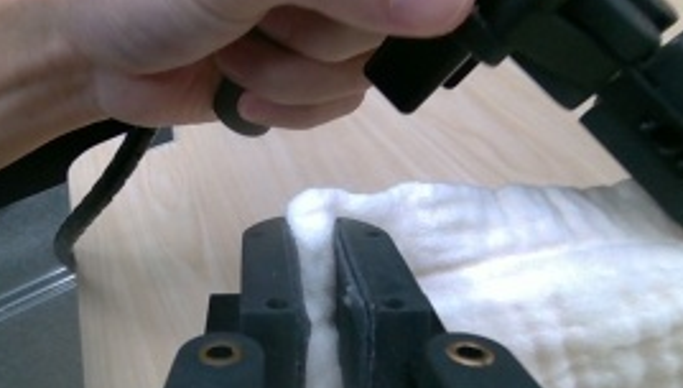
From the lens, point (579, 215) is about 13.7 centimetres away.
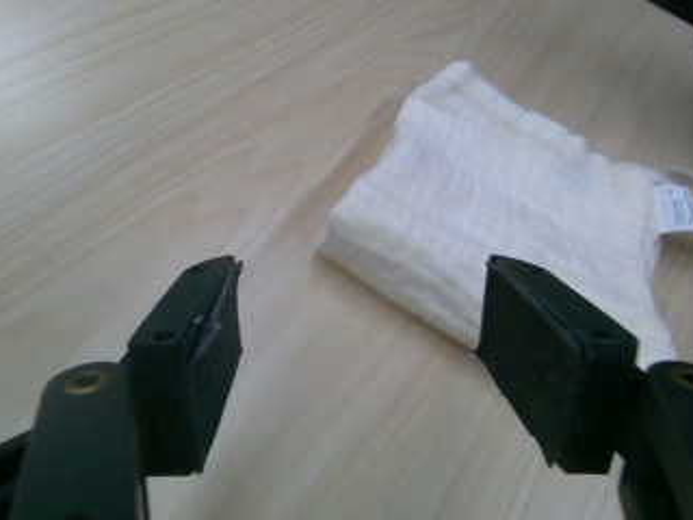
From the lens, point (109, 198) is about 19.1 centimetres away.
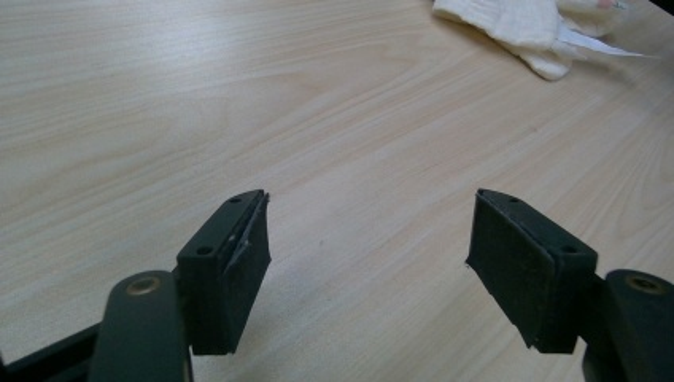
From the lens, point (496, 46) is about 28.4 centimetres away.
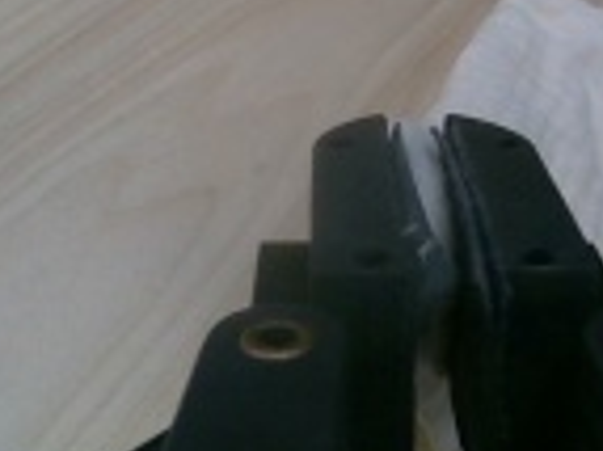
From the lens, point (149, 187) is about 22.1 centimetres away.
